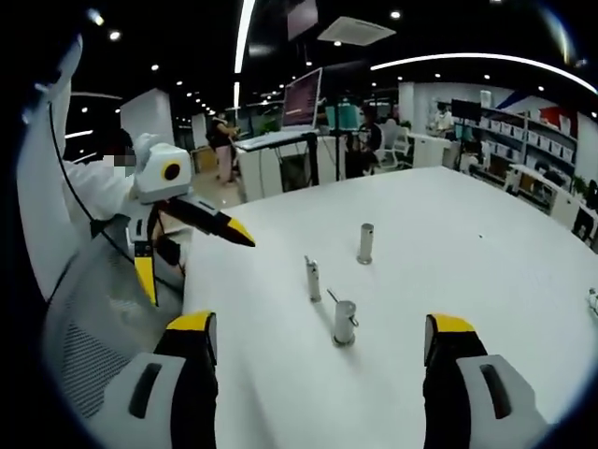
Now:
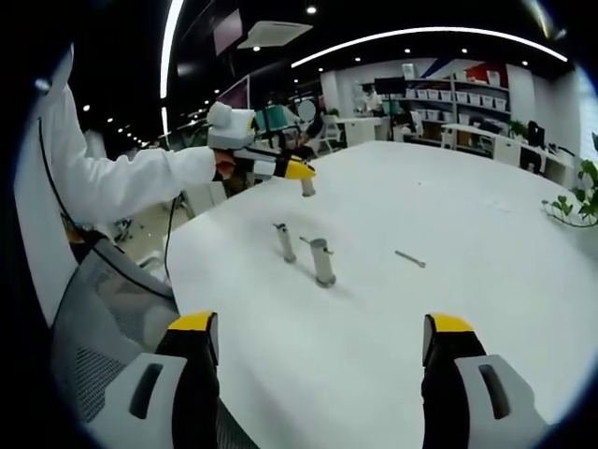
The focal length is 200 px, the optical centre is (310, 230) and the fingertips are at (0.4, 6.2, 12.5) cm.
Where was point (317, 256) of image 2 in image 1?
[340, 318]
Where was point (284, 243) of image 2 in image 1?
[311, 282]
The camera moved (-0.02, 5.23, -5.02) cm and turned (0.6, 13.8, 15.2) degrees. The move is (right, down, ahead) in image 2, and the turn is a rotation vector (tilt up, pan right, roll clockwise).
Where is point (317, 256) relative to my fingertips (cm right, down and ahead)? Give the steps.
Match in image 1: (340, 318)
Lens distortion: too large to triangulate
Depth by eye ≈ 22.9 cm
Right of the camera ≈ 0.7 cm
Down from the camera ≈ 3.1 cm
Offset = (right, down, depth) - fingertips = (0.7, 3.1, 22.9) - (0.4, 6.2, 12.5) = (0.3, -3.1, 10.4) cm
If I closed now, would that point be between the fingertips? no
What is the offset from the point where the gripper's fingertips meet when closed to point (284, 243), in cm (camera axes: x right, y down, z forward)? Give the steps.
Match in image 1: (311, 282)
Lens distortion: small
Without the rotation = (311, 282) rotated by (-0.6, -13.8, -15.2) degrees = (277, 290)
Shift in y = 290 - 243 = 47 px
Pixels from centre = 290 - 230 = 60 px
Depth = (focal length × move down - pixels from centre × move ahead) / shift = (200 × 5.23 - 60 × (-5.02)) / 47 = (1046 - (-301.2)) / 47 = 1347.2 / 47 = 28.7 cm
Right of the camera ≈ -3.8 cm
Down from the camera ≈ 2.0 cm
Offset = (right, down, depth) - fingertips = (-3.8, 2.0, 28.7) - (0.4, 6.2, 12.5) = (-4.2, -4.2, 16.2) cm
If I closed now, would that point be between the fingertips? no
